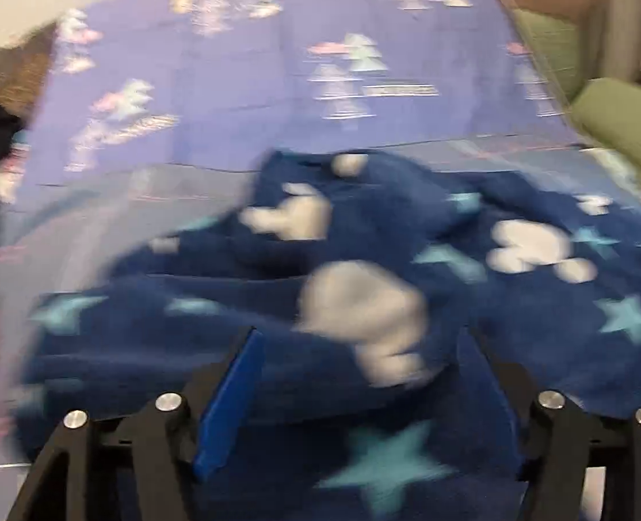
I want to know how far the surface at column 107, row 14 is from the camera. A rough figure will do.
30 in
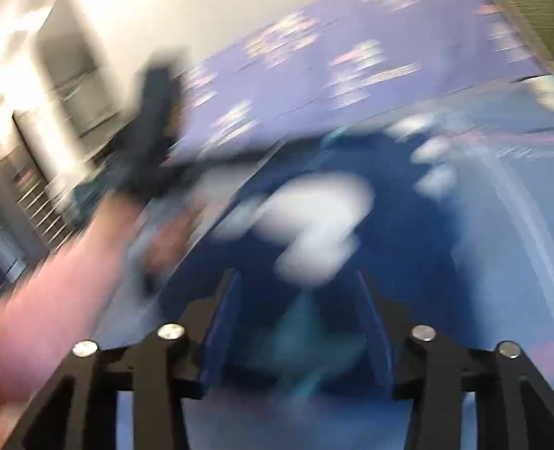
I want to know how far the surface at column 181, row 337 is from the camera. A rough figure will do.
3 in
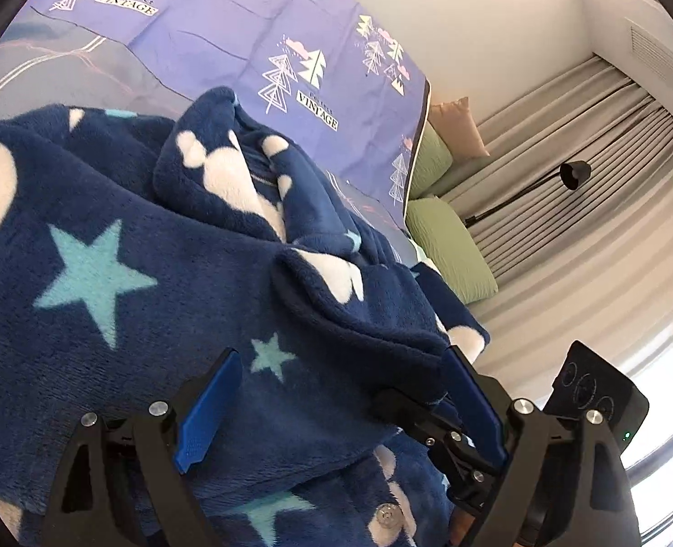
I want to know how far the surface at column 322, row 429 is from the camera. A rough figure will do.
5 in
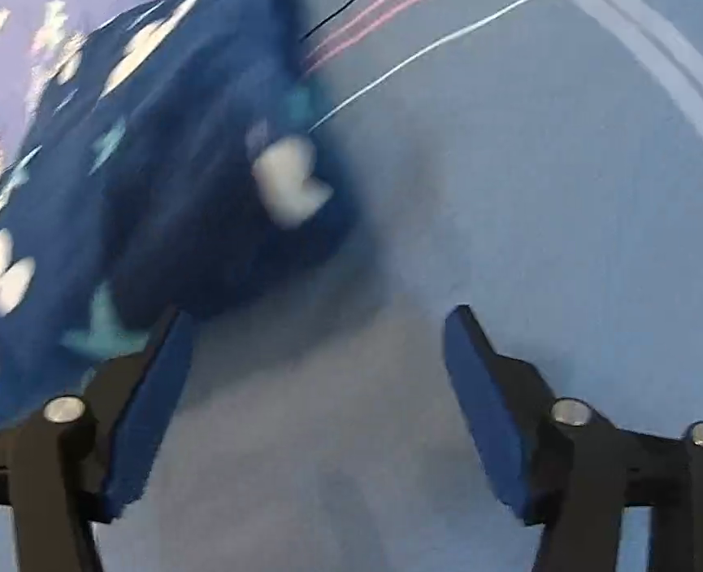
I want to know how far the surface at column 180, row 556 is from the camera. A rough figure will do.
6 in
